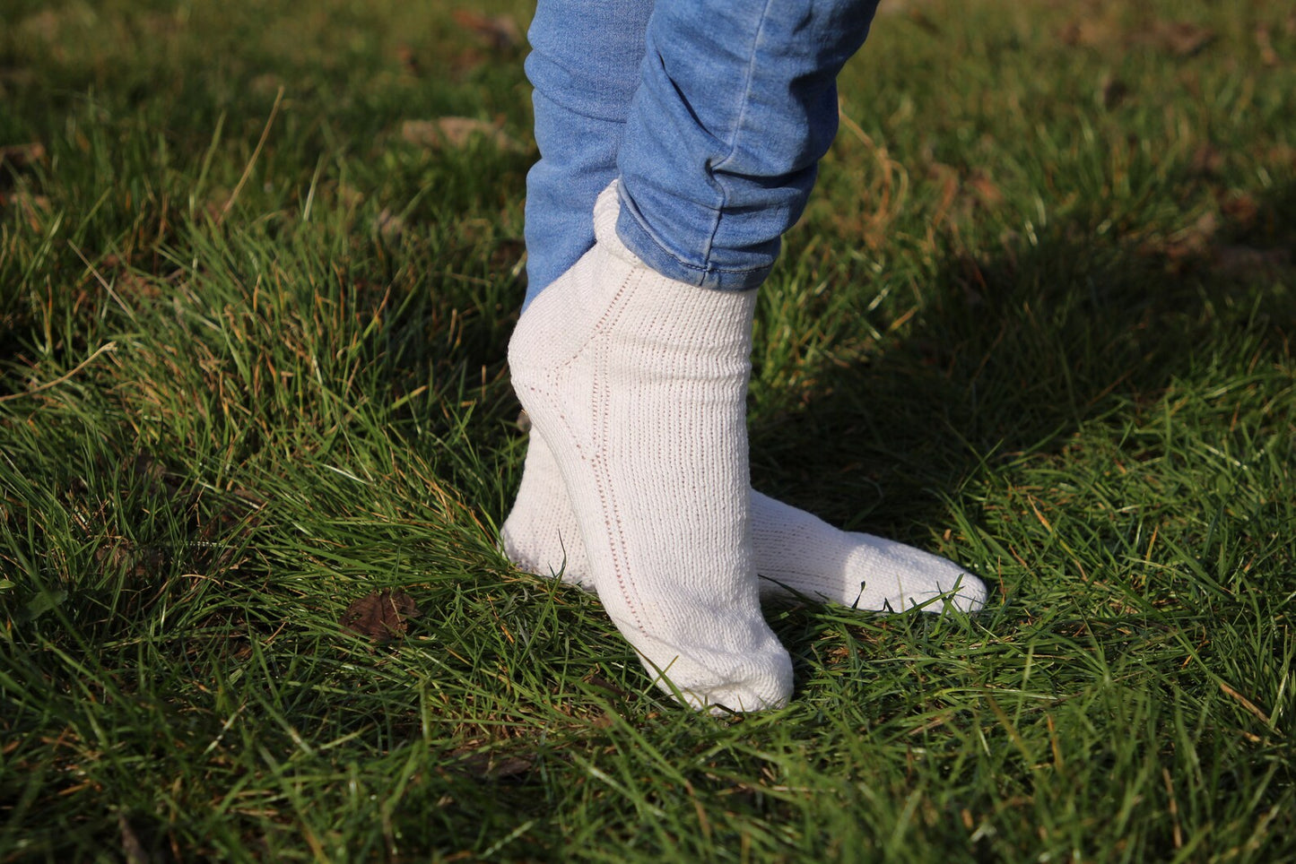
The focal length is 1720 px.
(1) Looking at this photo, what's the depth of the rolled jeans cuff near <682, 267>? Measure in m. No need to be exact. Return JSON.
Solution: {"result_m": 0.82}
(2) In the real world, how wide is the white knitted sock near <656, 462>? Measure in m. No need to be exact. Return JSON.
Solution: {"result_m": 0.09}
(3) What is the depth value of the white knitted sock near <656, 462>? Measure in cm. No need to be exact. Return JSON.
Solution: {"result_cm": 87}
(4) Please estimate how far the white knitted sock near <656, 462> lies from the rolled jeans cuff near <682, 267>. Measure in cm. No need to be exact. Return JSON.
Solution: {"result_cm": 11}
